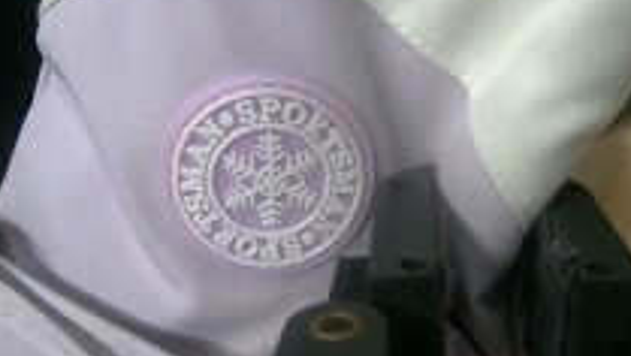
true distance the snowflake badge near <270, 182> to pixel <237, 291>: 1.7 centimeters
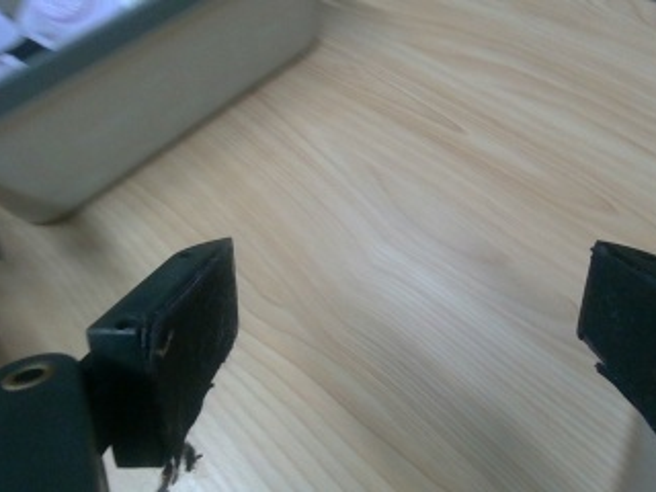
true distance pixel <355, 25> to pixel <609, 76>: 18.9 centimeters
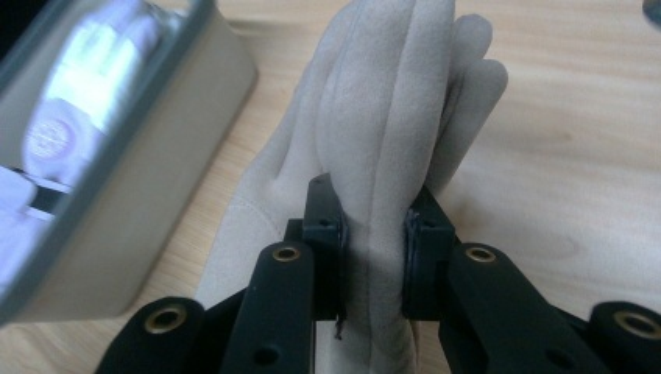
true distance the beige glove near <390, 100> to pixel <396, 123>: 0.6 centimeters
